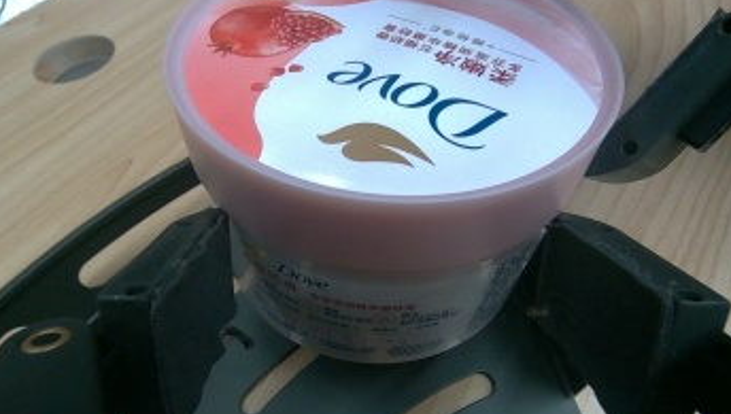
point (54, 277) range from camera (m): 0.14
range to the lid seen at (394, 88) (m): 0.08
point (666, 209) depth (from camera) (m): 0.19
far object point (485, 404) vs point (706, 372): point (485, 404)
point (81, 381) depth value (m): 0.05
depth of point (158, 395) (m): 0.07
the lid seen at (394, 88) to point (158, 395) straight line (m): 0.06
